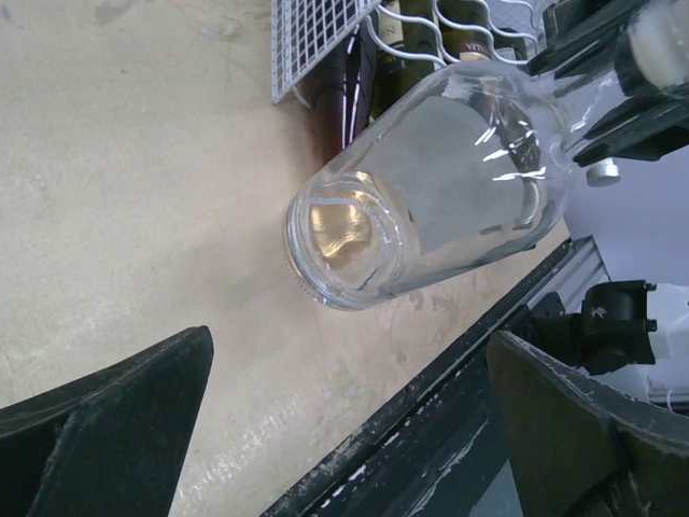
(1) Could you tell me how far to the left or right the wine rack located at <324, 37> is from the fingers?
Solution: The lateral move that lines the hand up with the wine rack located at <324, 37> is 2.9 centimeters left.
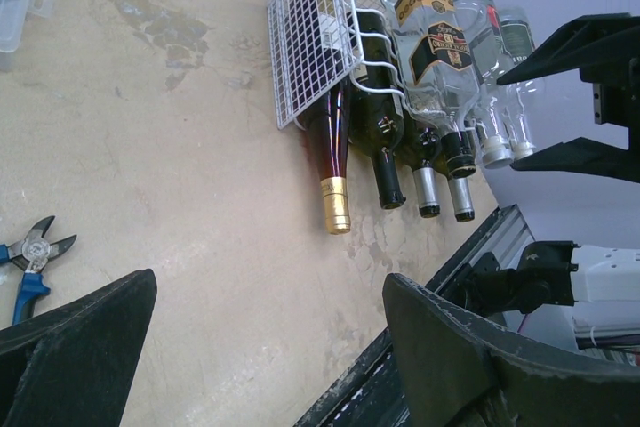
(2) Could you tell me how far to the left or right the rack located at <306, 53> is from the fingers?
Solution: The lateral move that lines the hand up with the rack located at <306, 53> is 2.9 centimeters right.
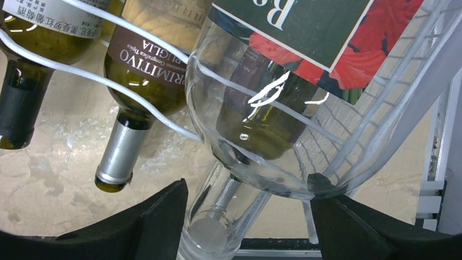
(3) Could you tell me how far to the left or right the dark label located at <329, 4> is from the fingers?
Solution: The lateral move that lines the hand up with the dark label located at <329, 4> is 2.1 centimeters right.
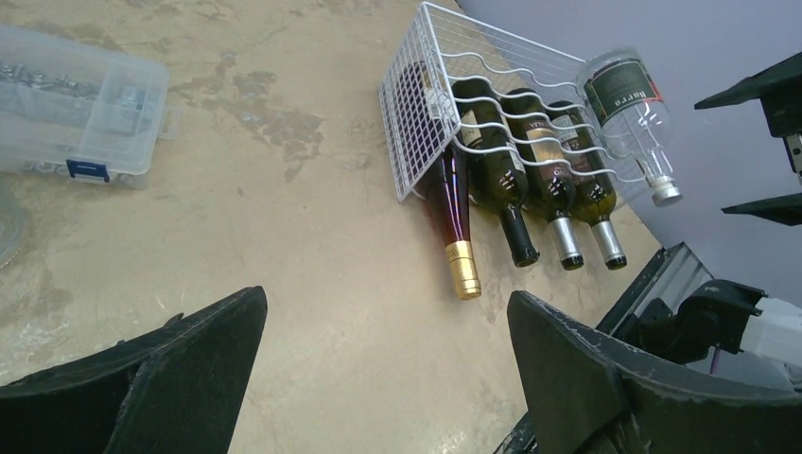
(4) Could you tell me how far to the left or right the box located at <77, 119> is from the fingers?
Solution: The lateral move that lines the hand up with the box located at <77, 119> is 28.1 centimeters left.
